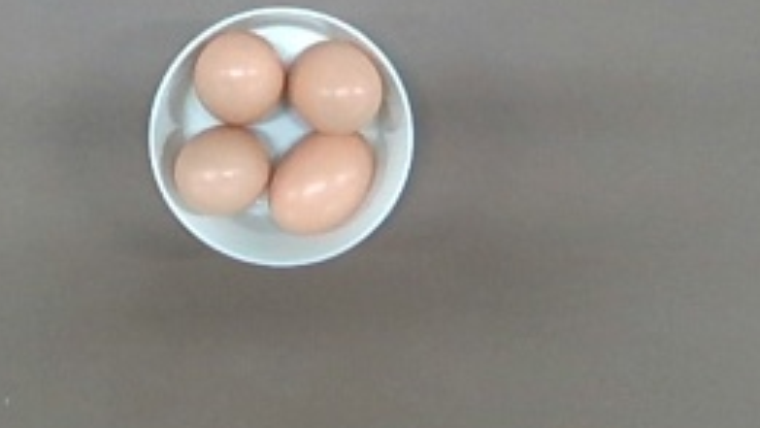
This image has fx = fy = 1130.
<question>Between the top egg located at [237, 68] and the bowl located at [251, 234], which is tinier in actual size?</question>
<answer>top egg</answer>
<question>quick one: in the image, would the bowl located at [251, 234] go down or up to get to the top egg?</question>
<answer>up</answer>
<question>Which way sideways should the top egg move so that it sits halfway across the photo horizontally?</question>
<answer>right</answer>
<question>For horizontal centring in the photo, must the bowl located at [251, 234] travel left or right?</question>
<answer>right</answer>
